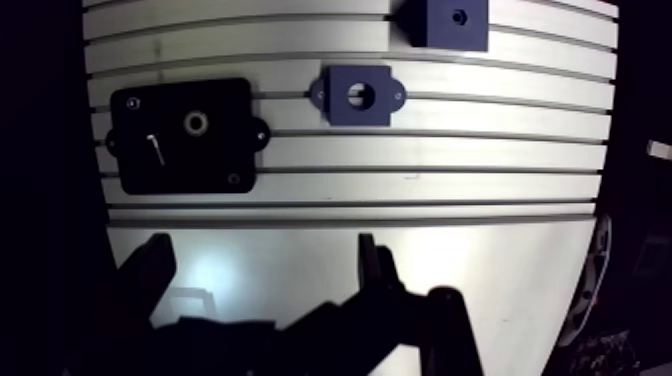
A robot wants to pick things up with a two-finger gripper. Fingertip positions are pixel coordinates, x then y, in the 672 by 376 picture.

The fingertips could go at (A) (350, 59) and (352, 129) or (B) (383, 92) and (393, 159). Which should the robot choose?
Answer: A

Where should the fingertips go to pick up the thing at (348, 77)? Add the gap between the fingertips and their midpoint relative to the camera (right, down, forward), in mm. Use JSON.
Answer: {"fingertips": [[357, 59], [365, 129]], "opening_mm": 89, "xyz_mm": [36, -129, 467]}

